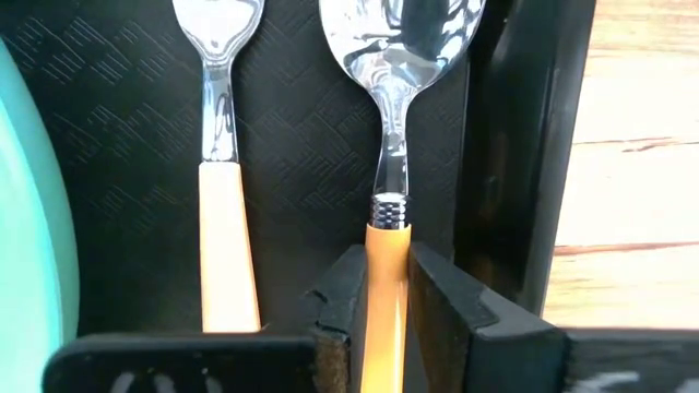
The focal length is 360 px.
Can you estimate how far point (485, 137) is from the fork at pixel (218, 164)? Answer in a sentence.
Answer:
The distance from the fork at pixel (218, 164) to point (485, 137) is 8 cm.
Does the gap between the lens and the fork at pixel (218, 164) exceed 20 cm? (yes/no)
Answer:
no
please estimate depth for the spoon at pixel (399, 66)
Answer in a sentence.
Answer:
The z-distance from the camera to the spoon at pixel (399, 66) is 9 cm.
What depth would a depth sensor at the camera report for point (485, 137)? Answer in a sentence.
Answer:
Relative to the camera, point (485, 137) sits at a depth of 10 cm.
